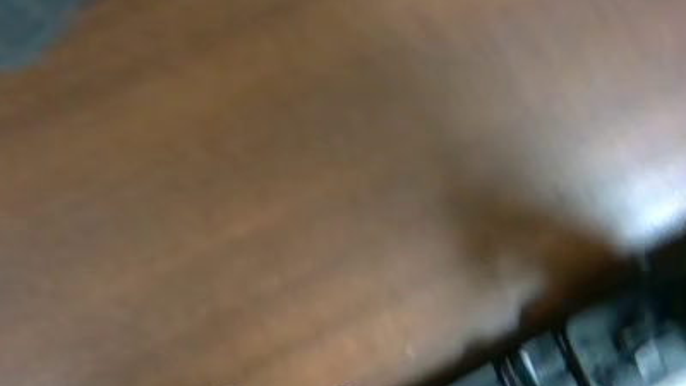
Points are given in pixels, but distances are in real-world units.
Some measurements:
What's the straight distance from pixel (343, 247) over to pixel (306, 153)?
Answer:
68mm
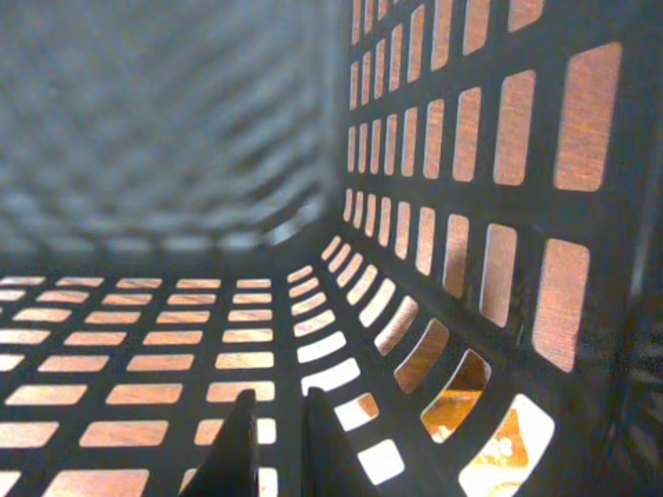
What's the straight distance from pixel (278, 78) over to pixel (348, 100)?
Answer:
48mm
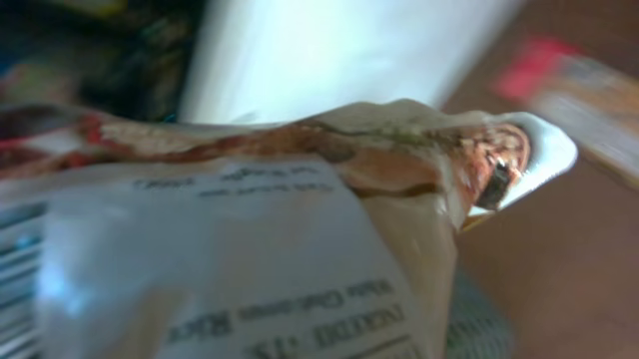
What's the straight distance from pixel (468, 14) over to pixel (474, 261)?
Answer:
389mm
